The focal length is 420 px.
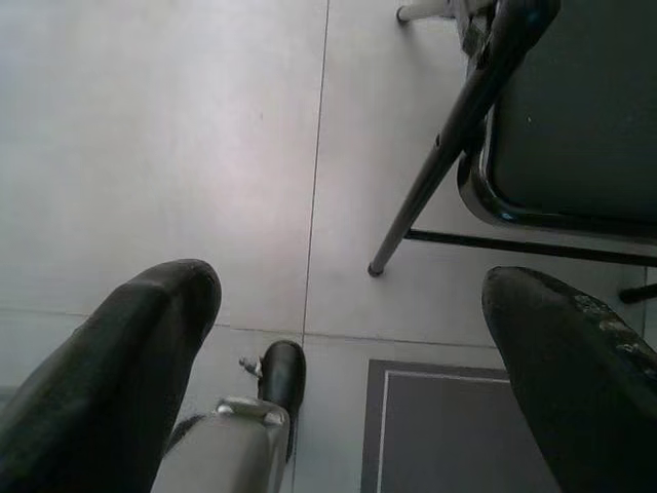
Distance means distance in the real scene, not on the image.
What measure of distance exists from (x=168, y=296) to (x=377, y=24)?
0.71 m

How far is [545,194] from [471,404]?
0.47 m

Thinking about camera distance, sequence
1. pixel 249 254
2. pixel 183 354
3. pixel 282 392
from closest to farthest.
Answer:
pixel 183 354 → pixel 282 392 → pixel 249 254

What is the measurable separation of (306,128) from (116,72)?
324mm

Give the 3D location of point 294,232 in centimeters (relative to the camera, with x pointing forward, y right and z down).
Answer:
(66.1, -5.5, -1.4)

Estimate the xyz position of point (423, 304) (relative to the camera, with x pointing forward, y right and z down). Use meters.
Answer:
(0.657, 0.149, 0.099)

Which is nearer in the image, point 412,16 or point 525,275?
point 525,275

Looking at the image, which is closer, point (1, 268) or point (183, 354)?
point (183, 354)

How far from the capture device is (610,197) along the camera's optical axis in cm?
28.2

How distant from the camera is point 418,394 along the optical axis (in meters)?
0.65

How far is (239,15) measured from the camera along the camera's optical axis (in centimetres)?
67.5

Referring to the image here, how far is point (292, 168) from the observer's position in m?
0.67

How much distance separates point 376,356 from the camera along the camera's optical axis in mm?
653

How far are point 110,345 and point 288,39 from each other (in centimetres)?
70.2

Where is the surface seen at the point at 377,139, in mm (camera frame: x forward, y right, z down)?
(666, 77, -164)

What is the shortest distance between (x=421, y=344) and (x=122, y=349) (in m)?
0.63

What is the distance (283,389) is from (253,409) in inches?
10.25

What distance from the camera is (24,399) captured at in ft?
0.18

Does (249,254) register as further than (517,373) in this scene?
Yes

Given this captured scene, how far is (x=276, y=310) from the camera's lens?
656 mm

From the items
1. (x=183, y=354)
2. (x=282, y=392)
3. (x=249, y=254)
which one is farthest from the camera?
(x=249, y=254)

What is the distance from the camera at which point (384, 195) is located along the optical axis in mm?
663

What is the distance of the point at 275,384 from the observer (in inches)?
23.66
